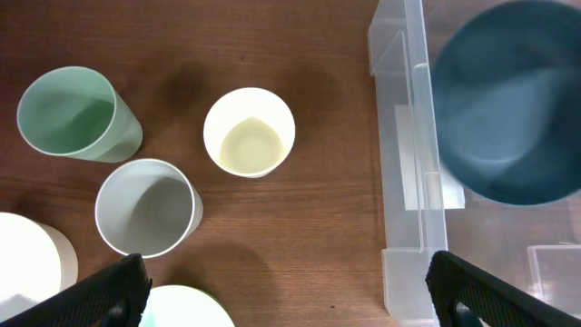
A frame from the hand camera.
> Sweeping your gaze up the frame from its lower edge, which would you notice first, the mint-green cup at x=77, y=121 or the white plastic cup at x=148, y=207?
the white plastic cup
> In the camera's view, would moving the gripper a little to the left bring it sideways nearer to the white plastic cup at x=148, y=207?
yes
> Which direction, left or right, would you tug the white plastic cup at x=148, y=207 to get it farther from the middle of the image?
left
